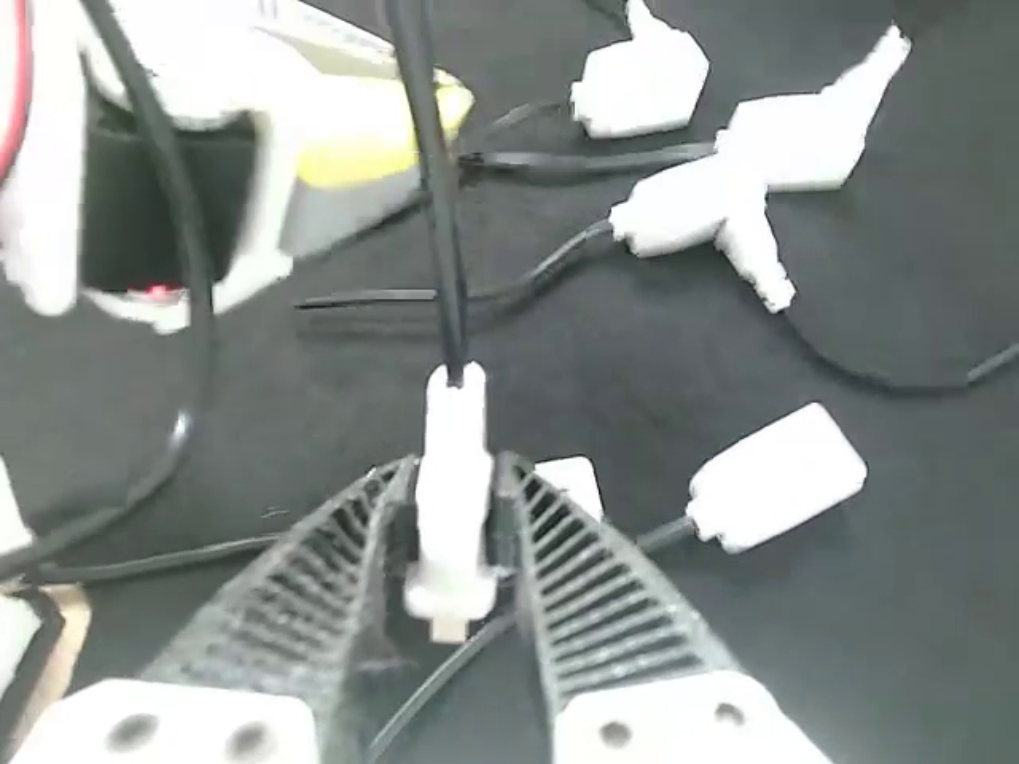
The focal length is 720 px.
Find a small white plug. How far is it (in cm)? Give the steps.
Position in the image: (790, 470)
Edge pixels: (695, 523), (847, 440)
Span in pixels = sqrt((847 - 695)^2 + (523 - 440)^2) = 173 px
Actual span: about 5.6 cm
Depth = focal length * actual span / span in pixels = 720 * 5.6 / 173 = 23.3 cm
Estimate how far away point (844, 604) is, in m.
0.235
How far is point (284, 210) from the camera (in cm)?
14.2
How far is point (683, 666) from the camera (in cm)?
8.0
